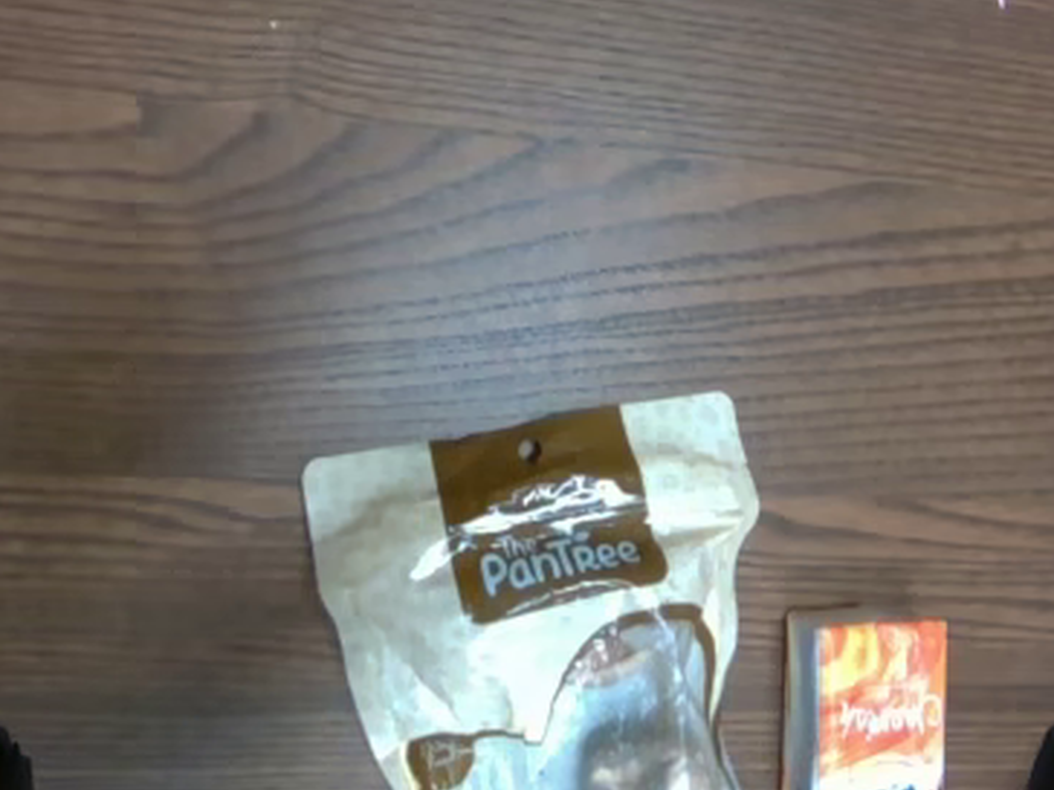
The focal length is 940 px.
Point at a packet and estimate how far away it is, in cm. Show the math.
Position in the image: (864, 669)
Edges: (786, 720), (943, 724)
Apparent size = sqrt((943 - 786)^2 + (724 - 720)^2) = 157 px
True size: about 5.5 cm
Depth = focal length * true size / apparent size = 940 * 5.5 / 157 = 32.9 cm
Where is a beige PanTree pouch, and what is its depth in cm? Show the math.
Position in the image: (522, 545)
Edges: (367, 729), (723, 678)
Apparent size = sqrt((723 - 367)^2 + (729 - 678)^2) = 360 px
True size: about 12.5 cm
Depth = focal length * true size / apparent size = 940 * 12.5 / 360 = 32.6 cm
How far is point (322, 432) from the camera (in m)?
0.316
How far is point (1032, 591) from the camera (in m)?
0.373
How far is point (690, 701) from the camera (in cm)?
32.6
